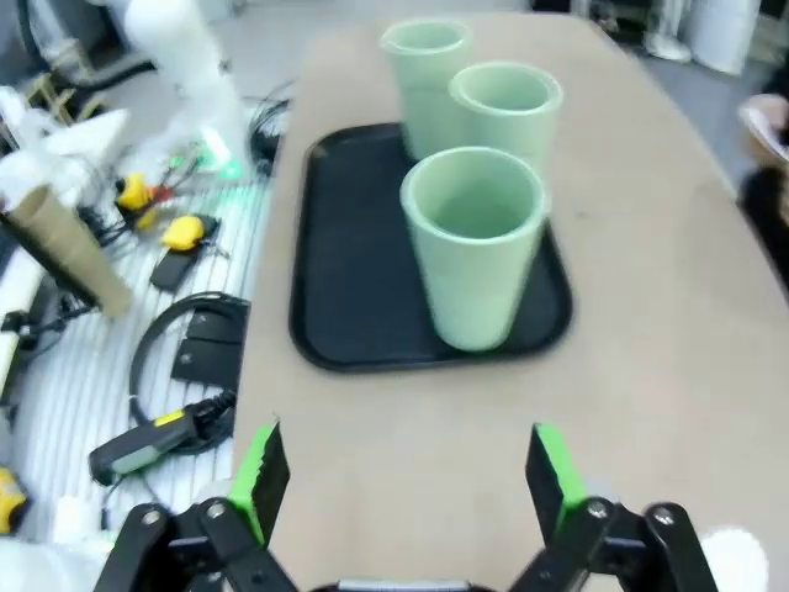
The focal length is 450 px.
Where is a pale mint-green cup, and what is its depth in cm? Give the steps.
Location: (475, 202)
Edges: (418, 262), (542, 230)
Span in pixels = √((542 − 418)² + (262 − 230)²) = 128 px
True span ≈ 8.5 cm
Distance from the camera = focal length × true span / span in pixels = 450 × 8.5 / 128 = 29.9 cm
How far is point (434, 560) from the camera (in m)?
0.297
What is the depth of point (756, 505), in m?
0.274
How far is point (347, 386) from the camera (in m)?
0.381
